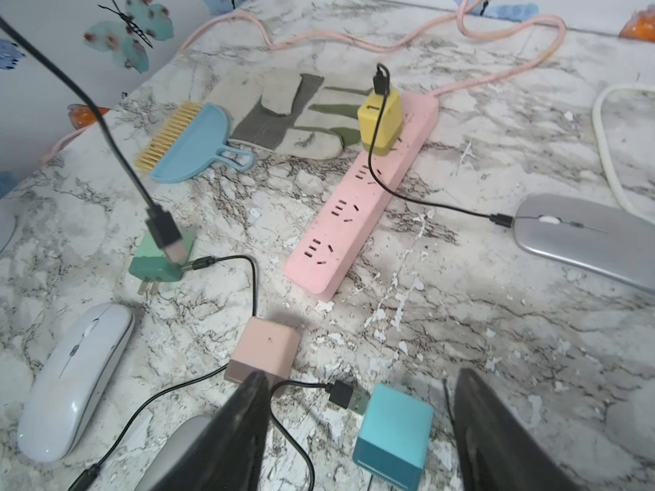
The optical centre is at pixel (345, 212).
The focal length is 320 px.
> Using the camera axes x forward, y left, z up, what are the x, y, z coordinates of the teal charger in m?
(0.193, -0.024, -0.130)
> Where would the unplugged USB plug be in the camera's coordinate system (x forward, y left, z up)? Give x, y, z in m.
(0.224, 0.002, -0.123)
